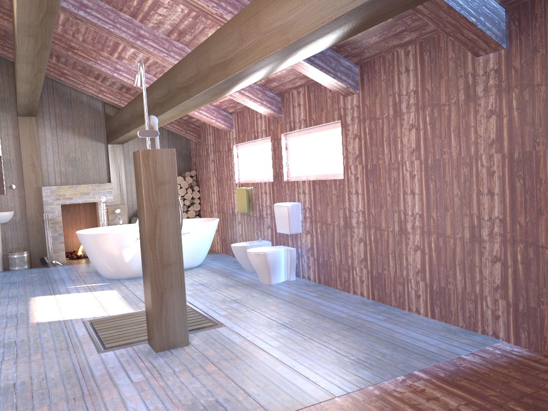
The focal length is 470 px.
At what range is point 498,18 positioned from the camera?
3.02 metres

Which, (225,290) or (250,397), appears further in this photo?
(225,290)

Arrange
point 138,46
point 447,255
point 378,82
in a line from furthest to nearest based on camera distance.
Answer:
point 138,46 > point 378,82 > point 447,255

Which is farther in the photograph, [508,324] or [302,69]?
[302,69]

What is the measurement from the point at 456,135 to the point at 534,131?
60 cm

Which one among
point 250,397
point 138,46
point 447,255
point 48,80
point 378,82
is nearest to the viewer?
point 250,397

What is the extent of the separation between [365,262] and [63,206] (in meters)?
6.85

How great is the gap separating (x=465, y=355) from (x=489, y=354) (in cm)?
16

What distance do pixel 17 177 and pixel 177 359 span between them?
594cm

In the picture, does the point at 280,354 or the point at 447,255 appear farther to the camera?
the point at 447,255

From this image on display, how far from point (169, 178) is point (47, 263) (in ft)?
17.2

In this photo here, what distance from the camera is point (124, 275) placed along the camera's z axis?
6.18m

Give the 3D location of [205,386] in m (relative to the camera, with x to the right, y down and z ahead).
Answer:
(-0.41, 1.08, 2.85)

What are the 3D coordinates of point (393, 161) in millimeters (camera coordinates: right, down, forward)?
(1032, -381, 4093)

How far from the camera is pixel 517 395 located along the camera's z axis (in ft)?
8.19

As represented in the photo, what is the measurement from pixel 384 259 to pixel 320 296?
2.73 ft

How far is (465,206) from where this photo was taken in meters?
3.46

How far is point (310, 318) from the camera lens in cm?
407

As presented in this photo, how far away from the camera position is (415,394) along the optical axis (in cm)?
259

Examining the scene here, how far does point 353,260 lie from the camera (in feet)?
15.5

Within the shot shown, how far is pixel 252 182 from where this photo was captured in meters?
6.87

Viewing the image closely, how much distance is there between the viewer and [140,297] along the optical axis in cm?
519

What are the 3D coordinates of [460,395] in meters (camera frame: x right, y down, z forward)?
(1.00, 1.02, 2.53)
